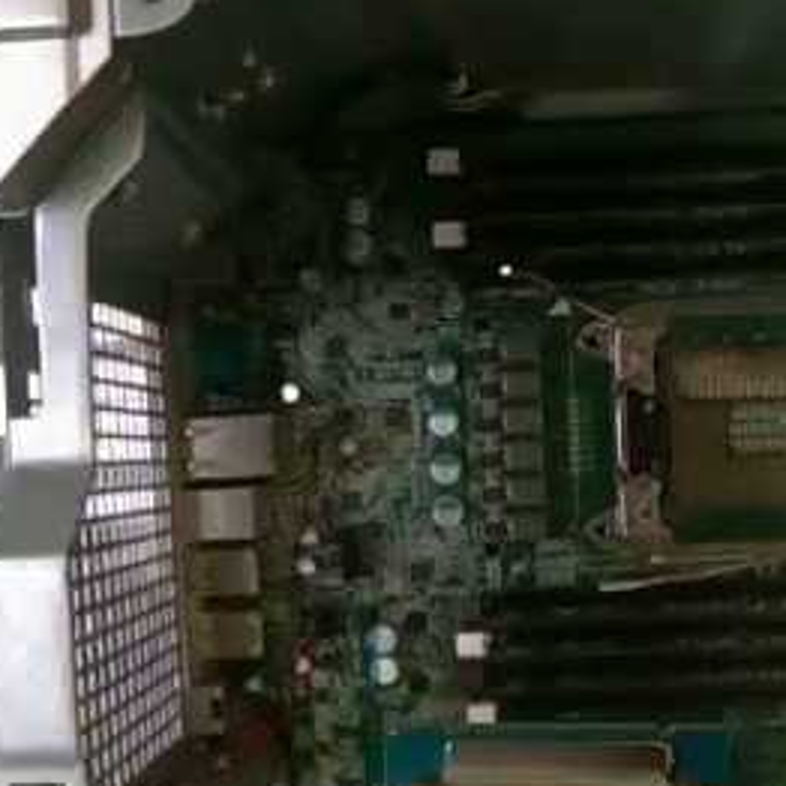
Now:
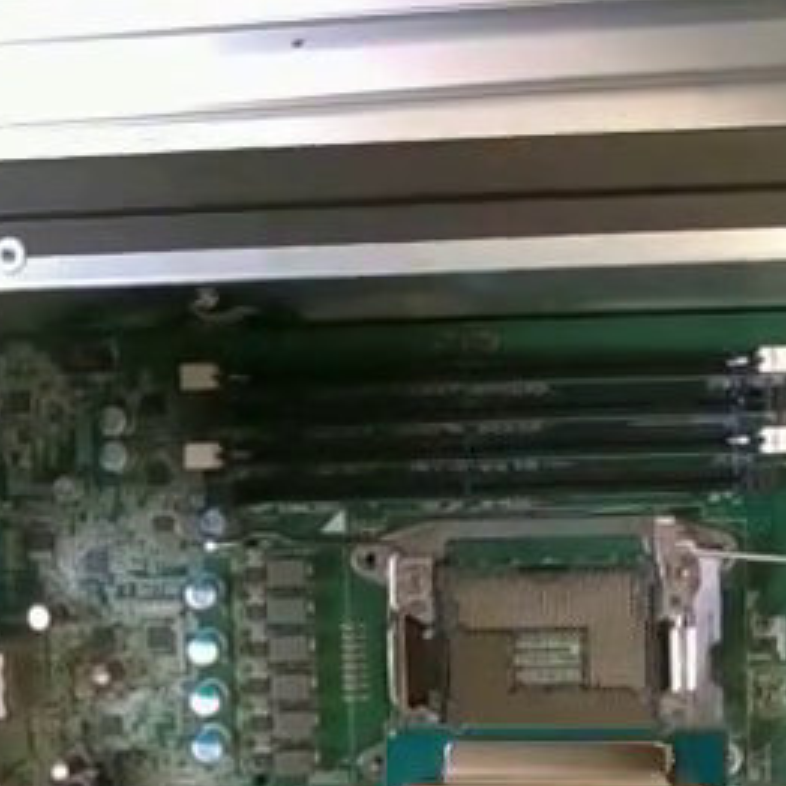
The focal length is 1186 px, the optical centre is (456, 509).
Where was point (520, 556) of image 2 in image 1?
[733, 332]
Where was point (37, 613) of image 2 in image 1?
[289, 391]
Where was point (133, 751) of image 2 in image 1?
[371, 525]
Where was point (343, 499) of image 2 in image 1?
[569, 282]
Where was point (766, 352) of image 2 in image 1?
out of view
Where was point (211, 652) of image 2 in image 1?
[450, 425]
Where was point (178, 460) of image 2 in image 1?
[421, 243]
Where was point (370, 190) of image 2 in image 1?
out of view
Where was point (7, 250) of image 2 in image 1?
out of view
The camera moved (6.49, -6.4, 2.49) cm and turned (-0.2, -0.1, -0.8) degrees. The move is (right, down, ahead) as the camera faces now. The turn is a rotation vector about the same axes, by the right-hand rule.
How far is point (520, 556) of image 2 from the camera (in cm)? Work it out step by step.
Match in image 1: (733, 332)
Lens distortion: small
With the camera's turn undone = (733, 332) rotated by (0.2, 0.1, 0.8) degrees = (738, 332)
Disparity in y = 332 - 556 = -224 px
Pixels from centre = 332 - 509 = -177 px
Depth = (focal length * move down - pixels from centre * move ahead) / disparity = (1186 * (-6.4) - (-177) * 2.49) / (-224) = (-7590.4 - (-440.73)) / (-224) = -7149.67 / (-224) = 31.9 cm
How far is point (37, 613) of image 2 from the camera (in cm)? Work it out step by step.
Match in image 1: (289, 391)
Lens distortion: small
With the camera's turn undone = (289, 391) rotated by (0.2, 0.1, 0.8) degrees = (293, 385)
Disparity in x = 293 - 37 = 256 px
Pixels from centre = 293 - 456 = -163 px
Depth = (focal length * move right - pixels from centre * move ahead) / disparity = (1186 * 6.49 - (-163) * 2.49) / 256 = (7697.14 - (-405.87)) / 256 = 8103.01 / 256 = 31.7 cm
